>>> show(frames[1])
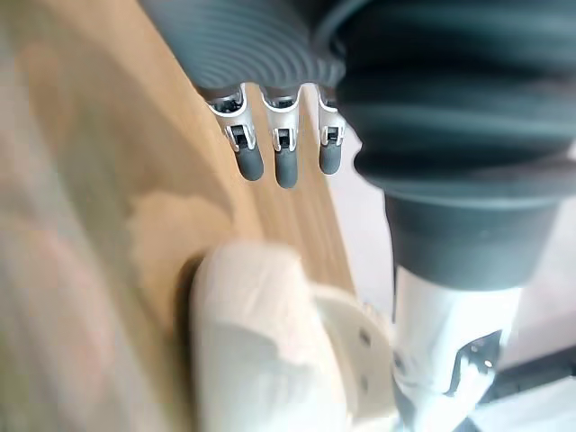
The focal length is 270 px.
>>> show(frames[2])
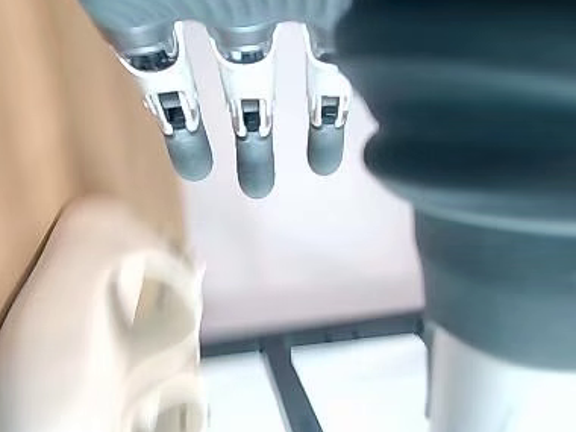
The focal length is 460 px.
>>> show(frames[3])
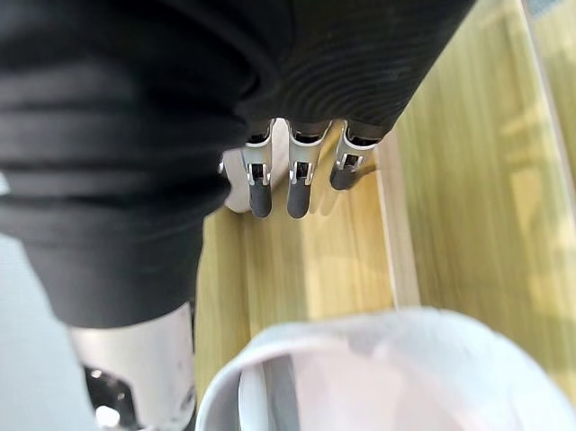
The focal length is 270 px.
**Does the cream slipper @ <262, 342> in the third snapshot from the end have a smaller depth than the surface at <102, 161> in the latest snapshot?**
Nope

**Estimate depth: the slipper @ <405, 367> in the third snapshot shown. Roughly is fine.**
10 cm

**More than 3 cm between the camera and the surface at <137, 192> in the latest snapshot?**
Yep

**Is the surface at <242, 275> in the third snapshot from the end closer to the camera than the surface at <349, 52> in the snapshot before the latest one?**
Nope

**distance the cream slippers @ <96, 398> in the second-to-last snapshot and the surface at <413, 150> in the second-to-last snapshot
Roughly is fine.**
14 cm

